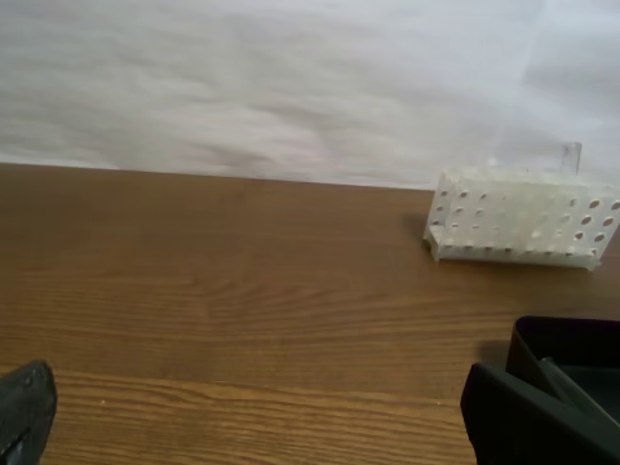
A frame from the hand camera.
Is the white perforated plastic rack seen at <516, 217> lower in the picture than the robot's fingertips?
No.
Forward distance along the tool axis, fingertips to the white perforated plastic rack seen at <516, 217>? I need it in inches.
Around 13.7 in.
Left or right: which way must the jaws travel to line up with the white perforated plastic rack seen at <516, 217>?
Right.
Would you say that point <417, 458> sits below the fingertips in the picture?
Yes.
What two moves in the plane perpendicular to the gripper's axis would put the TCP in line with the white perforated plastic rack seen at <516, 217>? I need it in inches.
Right 10.0 in / down 4.2 in.
